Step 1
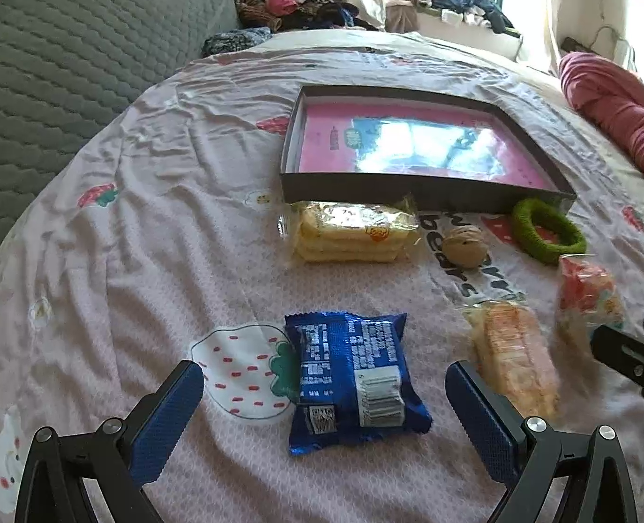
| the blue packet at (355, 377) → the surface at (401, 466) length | 5.3 centimetres |
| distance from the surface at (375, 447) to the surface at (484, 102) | 46.8 centimetres |
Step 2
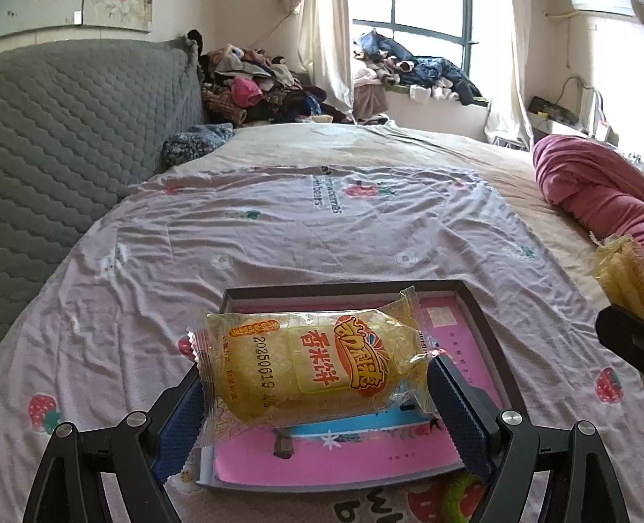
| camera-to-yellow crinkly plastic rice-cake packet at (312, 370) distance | 9.6 centimetres |
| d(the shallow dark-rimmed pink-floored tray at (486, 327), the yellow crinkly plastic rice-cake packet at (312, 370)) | 27.9 centimetres |
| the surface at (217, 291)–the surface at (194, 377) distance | 29.8 centimetres |
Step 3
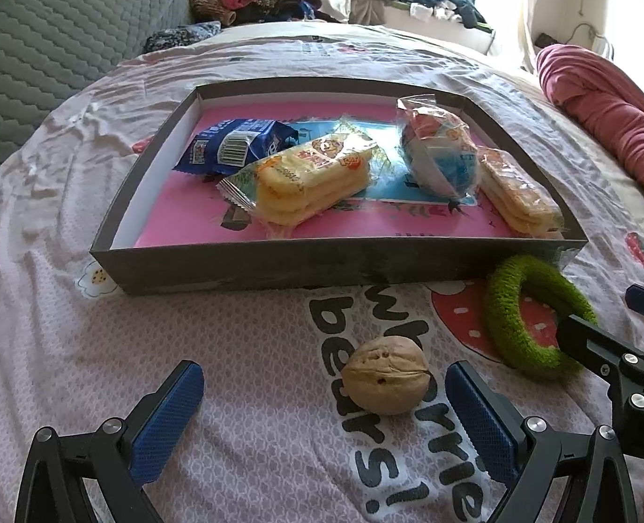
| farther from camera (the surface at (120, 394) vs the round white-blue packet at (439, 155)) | the round white-blue packet at (439, 155) |
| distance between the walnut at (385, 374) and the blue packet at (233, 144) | 16.3 centimetres |
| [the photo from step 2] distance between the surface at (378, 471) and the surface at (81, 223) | 79.5 centimetres |
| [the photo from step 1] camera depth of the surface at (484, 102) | 34.8 centimetres |
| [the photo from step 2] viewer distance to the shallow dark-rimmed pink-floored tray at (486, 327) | 29.2 centimetres |
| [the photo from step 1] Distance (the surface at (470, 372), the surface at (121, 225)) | 29.1 centimetres |
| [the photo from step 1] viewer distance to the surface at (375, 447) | 12.0 centimetres |
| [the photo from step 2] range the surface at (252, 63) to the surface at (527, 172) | 166.5 centimetres |
